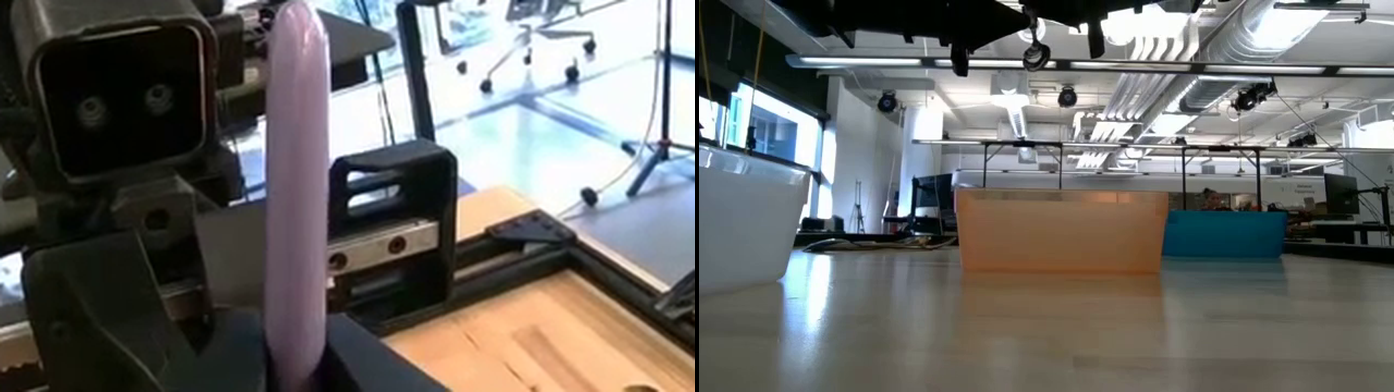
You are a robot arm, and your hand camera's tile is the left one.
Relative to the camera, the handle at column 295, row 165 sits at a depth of 8 cm.
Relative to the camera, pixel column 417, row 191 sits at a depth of 21 cm.
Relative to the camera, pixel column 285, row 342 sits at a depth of 9 cm.
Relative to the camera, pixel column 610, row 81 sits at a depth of 325 cm.
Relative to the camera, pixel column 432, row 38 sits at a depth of 360 cm.
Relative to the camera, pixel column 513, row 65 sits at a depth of 357 cm.
